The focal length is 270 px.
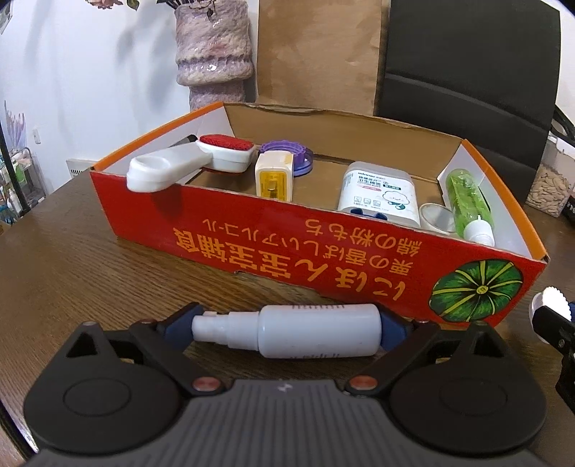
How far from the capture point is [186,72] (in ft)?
1.12

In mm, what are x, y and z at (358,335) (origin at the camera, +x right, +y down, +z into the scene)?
(33, 43, 113)

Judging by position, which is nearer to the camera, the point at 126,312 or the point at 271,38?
the point at 126,312

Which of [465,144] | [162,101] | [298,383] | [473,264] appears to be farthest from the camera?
[162,101]

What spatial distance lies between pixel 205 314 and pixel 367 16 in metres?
0.40

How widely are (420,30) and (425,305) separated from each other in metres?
0.31

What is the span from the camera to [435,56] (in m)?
0.23

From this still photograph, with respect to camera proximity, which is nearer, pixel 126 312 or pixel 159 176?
pixel 159 176

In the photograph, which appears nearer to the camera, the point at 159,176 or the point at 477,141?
the point at 159,176

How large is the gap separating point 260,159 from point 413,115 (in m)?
0.21

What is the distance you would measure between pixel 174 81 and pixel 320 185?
466 mm

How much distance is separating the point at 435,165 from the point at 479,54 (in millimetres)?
168

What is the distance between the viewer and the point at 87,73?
537mm

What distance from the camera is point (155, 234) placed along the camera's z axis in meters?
0.18

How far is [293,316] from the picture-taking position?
0.389ft

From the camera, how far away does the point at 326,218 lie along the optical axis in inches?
4.92

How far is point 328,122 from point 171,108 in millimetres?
428

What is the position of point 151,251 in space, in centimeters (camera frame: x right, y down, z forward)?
(-11.0, 0.9, 19.9)

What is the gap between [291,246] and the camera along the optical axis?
0.14 meters

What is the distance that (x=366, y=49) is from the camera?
290 millimetres

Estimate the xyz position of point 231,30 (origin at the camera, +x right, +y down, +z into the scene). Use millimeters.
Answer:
(-83, -317, 310)

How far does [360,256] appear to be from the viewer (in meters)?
0.13

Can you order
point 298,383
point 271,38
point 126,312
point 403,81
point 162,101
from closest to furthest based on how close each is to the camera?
point 298,383, point 126,312, point 403,81, point 271,38, point 162,101
